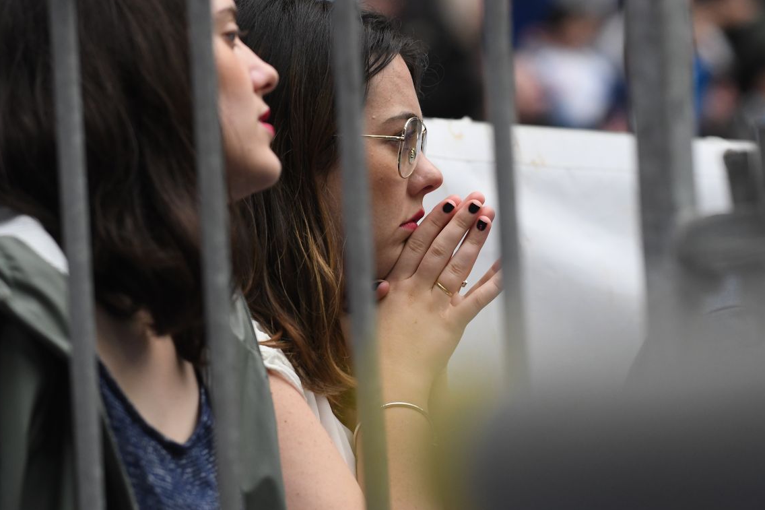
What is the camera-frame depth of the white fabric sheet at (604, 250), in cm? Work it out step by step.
Edge pixels: (426, 148), (754, 148)
Actual size across the view ≈ 27.9 cm
Size in the image = 754 − 426 = 328 px
Focal length ≈ 6690 px
Distance = focal length × actual size / size in the image = 6690 × 27.9 / 328 = 569.1 cm
